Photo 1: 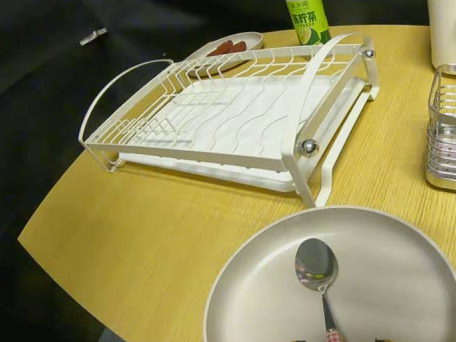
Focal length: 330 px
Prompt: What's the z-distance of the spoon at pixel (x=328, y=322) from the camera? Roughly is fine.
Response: Approximately 204 mm.

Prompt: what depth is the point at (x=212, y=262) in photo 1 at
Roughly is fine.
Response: Approximately 316 mm.

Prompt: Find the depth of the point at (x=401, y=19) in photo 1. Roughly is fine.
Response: Approximately 625 mm.

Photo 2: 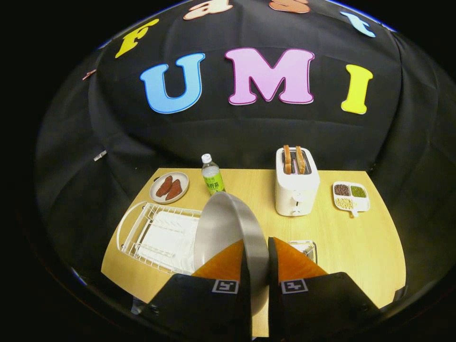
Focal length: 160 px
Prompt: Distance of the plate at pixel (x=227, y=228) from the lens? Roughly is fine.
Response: Approximately 222 mm.

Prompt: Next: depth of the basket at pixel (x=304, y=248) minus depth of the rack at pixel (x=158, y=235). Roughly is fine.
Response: Approximately -159 mm.

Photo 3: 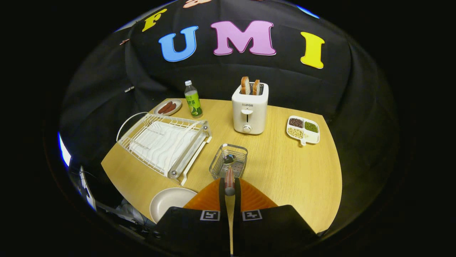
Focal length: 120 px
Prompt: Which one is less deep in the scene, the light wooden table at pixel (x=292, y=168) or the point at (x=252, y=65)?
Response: The light wooden table at pixel (x=292, y=168).

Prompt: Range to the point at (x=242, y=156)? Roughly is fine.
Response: Approximately 317 mm.

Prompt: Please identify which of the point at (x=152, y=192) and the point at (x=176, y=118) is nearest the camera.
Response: The point at (x=152, y=192).

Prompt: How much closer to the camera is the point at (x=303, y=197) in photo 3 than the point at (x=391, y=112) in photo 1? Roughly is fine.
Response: 133 mm.

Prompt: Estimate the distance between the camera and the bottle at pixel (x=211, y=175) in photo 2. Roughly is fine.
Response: Approximately 475 mm.

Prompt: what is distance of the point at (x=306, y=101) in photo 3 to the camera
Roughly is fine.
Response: Approximately 626 mm.

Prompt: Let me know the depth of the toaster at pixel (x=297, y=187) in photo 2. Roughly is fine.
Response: Approximately 361 mm.

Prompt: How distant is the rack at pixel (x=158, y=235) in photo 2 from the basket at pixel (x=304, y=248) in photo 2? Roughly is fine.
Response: Approximately 460 mm.

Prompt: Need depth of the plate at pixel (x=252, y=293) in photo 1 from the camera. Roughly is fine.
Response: Approximately 264 mm.

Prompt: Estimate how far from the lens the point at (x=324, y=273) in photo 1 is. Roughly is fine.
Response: Approximately 234 mm.

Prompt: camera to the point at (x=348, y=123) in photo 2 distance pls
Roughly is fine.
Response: Approximately 539 mm.

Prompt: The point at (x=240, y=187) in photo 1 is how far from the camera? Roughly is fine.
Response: Approximately 377 mm.

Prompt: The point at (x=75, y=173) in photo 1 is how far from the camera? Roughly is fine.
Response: Approximately 650 mm.

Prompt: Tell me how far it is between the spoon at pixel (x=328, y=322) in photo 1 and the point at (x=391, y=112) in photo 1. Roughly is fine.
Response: Approximately 297 mm.

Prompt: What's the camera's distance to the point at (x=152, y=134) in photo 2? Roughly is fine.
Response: Approximately 727 mm.

